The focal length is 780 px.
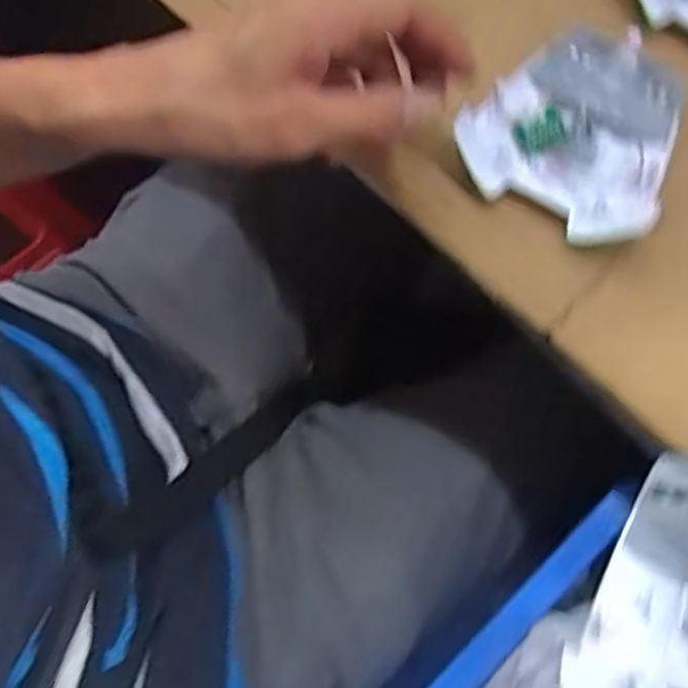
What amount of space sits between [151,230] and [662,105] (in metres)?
0.367

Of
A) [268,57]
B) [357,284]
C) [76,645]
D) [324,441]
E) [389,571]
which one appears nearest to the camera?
[268,57]

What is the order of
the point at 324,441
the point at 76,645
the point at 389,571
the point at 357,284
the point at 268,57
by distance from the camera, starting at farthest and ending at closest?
the point at 357,284 → the point at 324,441 → the point at 389,571 → the point at 76,645 → the point at 268,57

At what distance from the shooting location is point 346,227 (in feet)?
1.885

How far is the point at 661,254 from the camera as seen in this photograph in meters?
0.376

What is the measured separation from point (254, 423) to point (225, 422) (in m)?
0.017

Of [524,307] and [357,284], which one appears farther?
[357,284]

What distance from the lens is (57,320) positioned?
0.461 metres

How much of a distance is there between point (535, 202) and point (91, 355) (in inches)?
10.10

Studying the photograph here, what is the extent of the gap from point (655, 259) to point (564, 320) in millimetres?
60

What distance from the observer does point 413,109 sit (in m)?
0.331

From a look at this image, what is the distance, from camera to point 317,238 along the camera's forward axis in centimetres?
58.7

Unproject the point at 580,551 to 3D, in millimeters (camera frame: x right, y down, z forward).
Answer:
(122, 107, 400)

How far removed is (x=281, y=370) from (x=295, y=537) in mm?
120

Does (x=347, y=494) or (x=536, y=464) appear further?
(x=536, y=464)

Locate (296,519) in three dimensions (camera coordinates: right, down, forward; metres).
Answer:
(-0.027, 0.101, 0.458)

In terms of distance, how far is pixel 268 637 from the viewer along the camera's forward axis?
0.443 metres

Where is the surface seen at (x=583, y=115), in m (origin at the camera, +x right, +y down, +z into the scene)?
(0.120, -0.114, 0.380)

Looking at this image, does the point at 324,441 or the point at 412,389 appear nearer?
the point at 324,441

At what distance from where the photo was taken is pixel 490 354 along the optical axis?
0.613 m

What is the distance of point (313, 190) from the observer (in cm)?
55.3

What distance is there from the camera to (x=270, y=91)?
1.018 feet

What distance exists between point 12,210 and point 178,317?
21.20 inches
